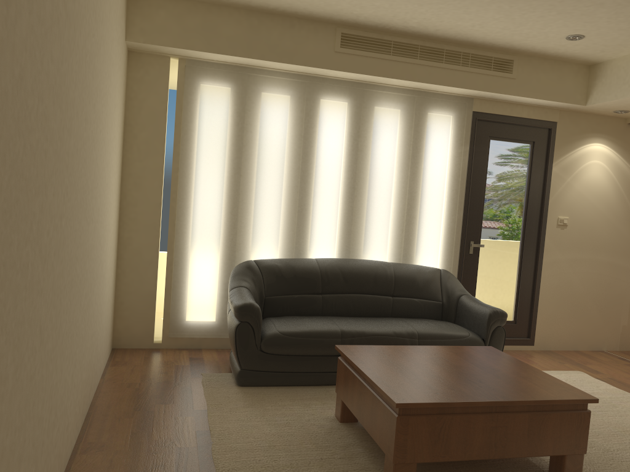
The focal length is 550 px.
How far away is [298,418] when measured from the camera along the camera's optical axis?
359 centimetres

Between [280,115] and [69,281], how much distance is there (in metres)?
2.92

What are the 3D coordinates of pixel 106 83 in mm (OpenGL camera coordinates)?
(-1300, 951, -3395)

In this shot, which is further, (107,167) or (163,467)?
(107,167)

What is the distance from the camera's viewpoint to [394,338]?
4.35 metres

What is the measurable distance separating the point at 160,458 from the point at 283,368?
4.50ft

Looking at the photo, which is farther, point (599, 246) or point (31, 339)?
point (599, 246)

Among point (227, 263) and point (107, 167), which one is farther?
point (227, 263)

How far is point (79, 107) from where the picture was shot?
2536 millimetres

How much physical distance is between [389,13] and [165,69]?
6.44 ft

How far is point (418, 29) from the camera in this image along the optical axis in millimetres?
4780

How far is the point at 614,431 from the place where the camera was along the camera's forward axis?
12.4ft

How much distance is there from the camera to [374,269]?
4.99 metres

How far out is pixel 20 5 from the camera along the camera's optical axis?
1.53 metres

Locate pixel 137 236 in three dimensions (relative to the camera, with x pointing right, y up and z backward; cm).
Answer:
(-157, -1, -481)

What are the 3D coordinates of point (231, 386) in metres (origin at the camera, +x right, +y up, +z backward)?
(-0.62, -1.13, -4.08)

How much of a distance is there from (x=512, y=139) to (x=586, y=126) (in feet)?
2.94

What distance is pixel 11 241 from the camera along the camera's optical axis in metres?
1.58

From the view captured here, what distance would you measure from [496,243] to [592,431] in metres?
2.38

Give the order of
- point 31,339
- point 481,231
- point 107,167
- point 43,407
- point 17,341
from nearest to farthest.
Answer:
1. point 17,341
2. point 31,339
3. point 43,407
4. point 107,167
5. point 481,231

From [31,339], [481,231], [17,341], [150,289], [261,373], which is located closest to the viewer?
[17,341]

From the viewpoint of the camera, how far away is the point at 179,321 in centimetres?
494

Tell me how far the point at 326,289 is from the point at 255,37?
2.25 meters
